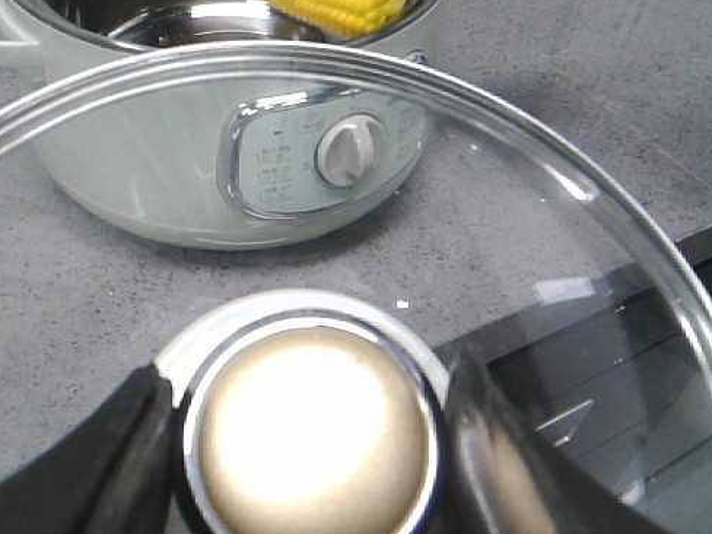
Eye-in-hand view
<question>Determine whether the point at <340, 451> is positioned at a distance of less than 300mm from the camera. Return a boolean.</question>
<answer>True</answer>
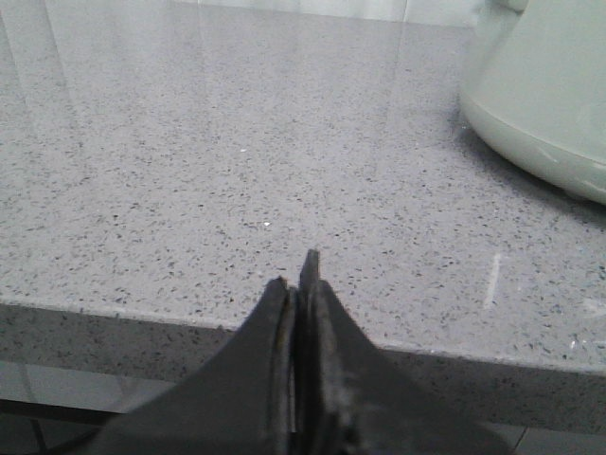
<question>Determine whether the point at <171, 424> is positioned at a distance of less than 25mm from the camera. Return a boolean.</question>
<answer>False</answer>
